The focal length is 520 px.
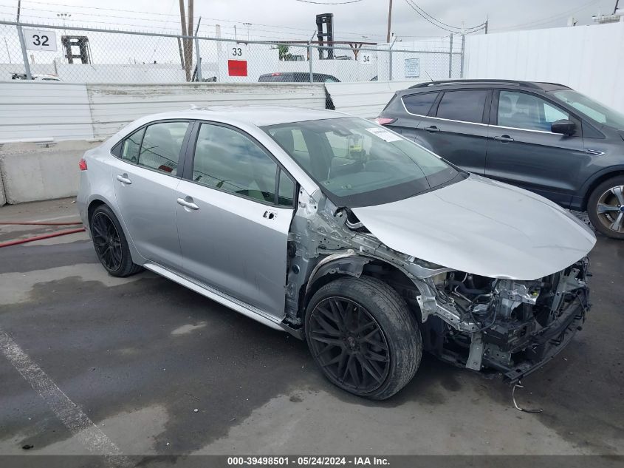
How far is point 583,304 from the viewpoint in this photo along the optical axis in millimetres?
3324

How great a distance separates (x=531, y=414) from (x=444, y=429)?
0.55m

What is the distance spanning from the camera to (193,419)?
9.99 feet

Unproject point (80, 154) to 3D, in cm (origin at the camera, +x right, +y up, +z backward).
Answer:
(-391, 135, -886)

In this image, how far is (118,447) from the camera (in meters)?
2.81

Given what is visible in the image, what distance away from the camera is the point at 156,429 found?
2951 mm

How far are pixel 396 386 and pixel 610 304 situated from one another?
8.24 feet

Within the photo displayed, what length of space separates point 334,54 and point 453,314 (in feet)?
61.3

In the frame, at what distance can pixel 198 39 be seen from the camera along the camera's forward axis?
1072 cm

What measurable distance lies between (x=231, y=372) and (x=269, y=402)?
0.45 m

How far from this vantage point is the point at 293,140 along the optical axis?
12.3ft

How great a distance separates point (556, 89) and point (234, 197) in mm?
5016

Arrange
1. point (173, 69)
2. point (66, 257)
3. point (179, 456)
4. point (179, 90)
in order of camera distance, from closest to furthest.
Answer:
point (179, 456) → point (66, 257) → point (179, 90) → point (173, 69)

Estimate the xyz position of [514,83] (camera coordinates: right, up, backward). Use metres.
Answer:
(2.61, 1.94, -6.74)

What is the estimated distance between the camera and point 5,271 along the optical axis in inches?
217

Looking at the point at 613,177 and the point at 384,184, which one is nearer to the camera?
the point at 384,184

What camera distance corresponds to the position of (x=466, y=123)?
6.99 metres

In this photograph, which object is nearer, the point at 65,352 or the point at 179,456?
the point at 179,456

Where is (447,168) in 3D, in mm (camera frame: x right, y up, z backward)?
(1089, 521, -4195)

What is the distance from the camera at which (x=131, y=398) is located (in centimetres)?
327

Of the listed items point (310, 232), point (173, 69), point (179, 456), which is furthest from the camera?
point (173, 69)

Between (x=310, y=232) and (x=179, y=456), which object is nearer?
(x=179, y=456)

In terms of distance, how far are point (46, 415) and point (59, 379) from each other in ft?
1.35
